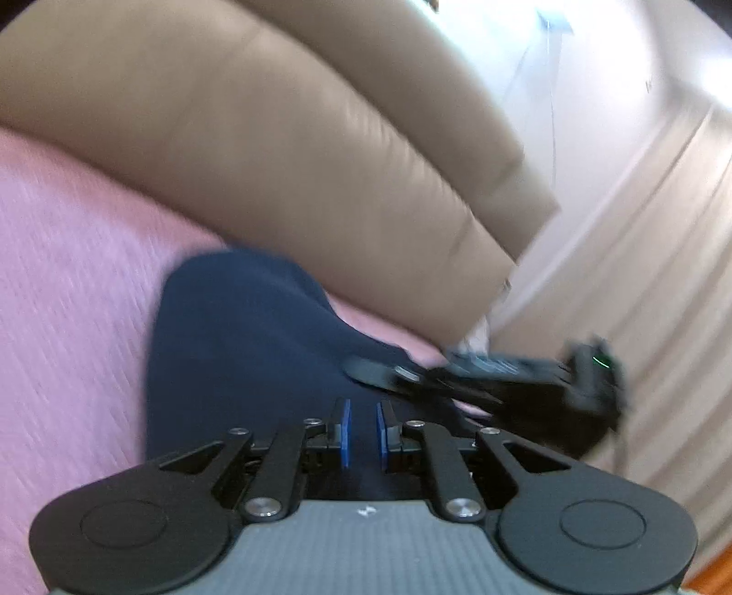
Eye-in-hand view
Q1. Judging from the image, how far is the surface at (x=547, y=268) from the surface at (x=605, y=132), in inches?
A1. 25.4in

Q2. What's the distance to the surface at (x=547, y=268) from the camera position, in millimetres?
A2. 1274mm

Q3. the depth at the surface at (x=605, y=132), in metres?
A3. 0.930m

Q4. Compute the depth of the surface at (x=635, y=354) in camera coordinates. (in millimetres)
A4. 895mm

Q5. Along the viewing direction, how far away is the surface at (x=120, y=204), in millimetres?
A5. 350mm

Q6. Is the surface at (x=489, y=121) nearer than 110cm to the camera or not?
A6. yep

